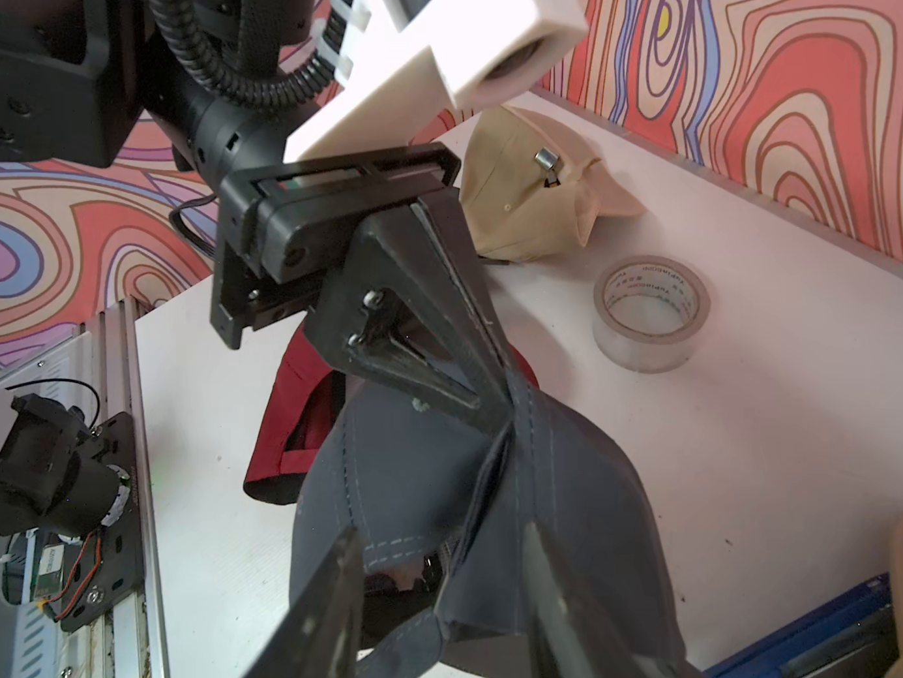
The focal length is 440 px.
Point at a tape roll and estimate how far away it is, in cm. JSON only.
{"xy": [652, 304], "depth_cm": 45.5}
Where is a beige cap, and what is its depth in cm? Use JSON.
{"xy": [531, 220], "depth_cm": 44.2}
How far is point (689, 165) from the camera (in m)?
0.578
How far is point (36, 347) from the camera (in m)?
0.628
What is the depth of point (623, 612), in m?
0.100
